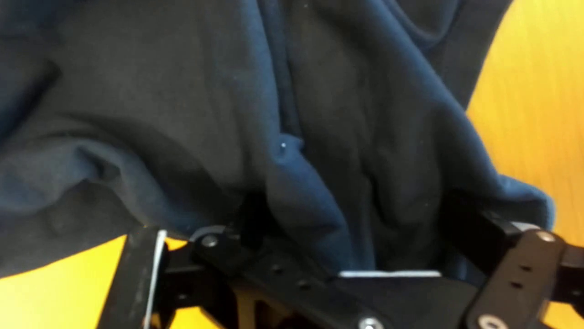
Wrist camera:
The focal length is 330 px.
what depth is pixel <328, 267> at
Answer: 13.6 centimeters.
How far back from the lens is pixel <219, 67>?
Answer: 12.8 centimeters.
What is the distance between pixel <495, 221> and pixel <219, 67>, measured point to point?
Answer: 12.0 centimeters.
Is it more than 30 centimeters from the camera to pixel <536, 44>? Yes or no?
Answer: No.
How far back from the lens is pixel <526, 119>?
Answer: 14.9 centimeters.
